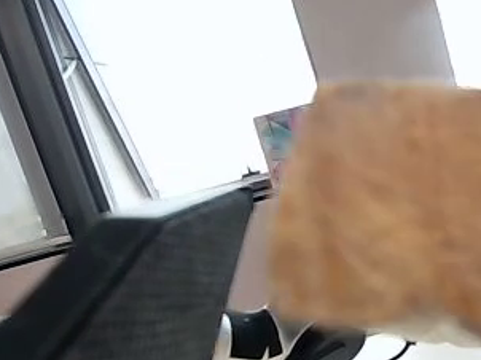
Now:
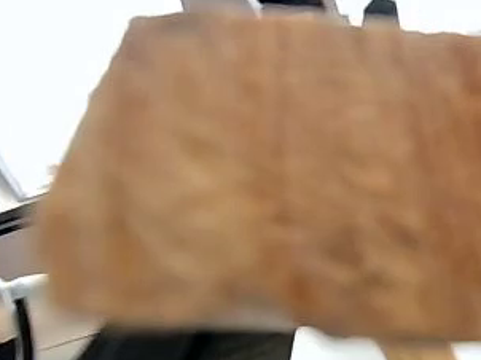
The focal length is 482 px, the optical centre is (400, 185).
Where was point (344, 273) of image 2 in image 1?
moved
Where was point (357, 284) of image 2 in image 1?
moved
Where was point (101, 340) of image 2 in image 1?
on the gripper
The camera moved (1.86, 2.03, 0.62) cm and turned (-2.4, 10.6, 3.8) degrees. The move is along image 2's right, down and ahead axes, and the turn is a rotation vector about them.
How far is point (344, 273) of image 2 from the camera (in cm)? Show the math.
Same point in image 1: it moved, so can't triangulate
Depth by eye: about 5.6 cm
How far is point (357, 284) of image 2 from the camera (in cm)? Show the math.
Same point in image 1: it moved, so can't triangulate
Depth by eye: about 5.6 cm
